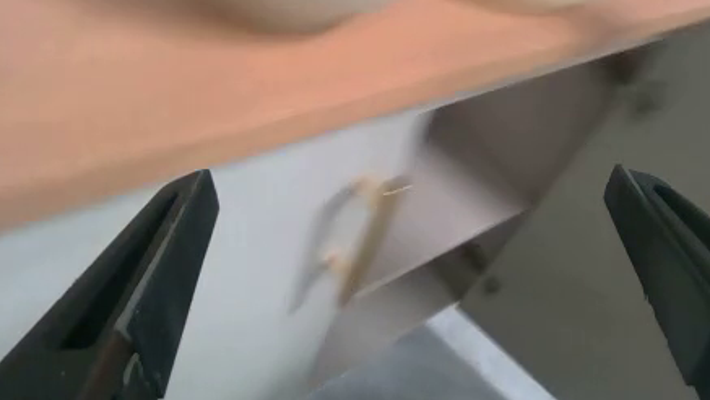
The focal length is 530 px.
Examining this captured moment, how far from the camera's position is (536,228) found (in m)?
0.76

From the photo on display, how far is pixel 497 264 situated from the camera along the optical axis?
84.6 centimetres

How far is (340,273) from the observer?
1.398 ft

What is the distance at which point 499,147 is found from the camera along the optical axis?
777 mm

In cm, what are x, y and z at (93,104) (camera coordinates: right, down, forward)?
(-8.8, -3.2, 18.2)

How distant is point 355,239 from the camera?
0.40m

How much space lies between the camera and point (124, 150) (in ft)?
0.56

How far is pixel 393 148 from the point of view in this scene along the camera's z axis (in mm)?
323

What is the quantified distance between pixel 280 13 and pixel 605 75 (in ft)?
1.63

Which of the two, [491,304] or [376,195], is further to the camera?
[491,304]

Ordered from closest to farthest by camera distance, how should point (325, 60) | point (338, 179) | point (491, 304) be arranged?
point (325, 60) → point (338, 179) → point (491, 304)

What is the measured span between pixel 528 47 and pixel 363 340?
0.66 metres

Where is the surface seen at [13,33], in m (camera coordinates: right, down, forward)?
(-0.125, -0.061, 0.198)

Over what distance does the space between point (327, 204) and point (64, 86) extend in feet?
0.55

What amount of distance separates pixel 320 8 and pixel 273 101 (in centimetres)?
5.2

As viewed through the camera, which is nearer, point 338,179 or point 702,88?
point 338,179

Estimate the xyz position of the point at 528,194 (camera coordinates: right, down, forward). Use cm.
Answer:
(25.4, -0.9, 75.9)

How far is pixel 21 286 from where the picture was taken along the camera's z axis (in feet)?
0.64

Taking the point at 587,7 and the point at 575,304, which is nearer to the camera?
the point at 587,7

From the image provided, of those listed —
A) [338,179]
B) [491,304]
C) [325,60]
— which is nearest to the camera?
[325,60]

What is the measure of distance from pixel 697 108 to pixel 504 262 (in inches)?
14.70

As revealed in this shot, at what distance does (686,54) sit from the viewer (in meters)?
0.54

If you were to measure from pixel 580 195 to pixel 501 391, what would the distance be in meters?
0.50
